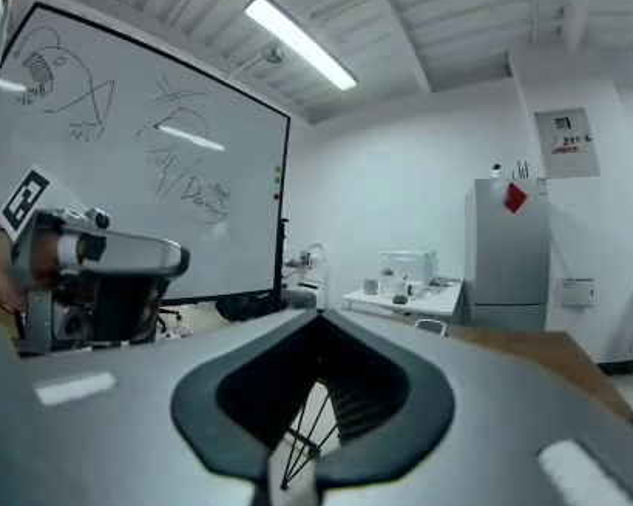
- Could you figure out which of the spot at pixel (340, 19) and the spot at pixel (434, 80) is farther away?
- The spot at pixel (434, 80)
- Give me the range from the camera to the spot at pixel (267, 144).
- 1.0 m
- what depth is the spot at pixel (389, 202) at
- 2.4 m
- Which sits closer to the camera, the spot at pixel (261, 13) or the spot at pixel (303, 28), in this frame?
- The spot at pixel (261, 13)
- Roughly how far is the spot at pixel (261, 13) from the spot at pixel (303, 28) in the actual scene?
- 0.3 m
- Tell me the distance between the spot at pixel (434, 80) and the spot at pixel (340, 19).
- 1.3 m
